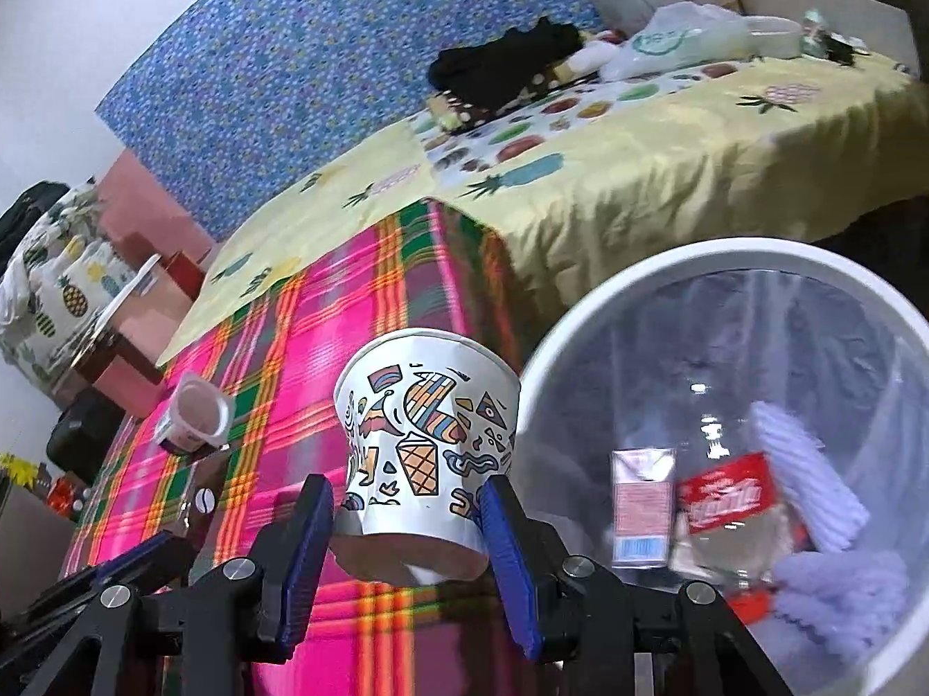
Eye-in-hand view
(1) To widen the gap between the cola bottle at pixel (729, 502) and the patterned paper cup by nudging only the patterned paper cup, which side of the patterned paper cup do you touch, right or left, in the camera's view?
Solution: right
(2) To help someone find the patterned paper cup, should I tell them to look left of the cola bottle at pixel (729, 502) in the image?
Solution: yes
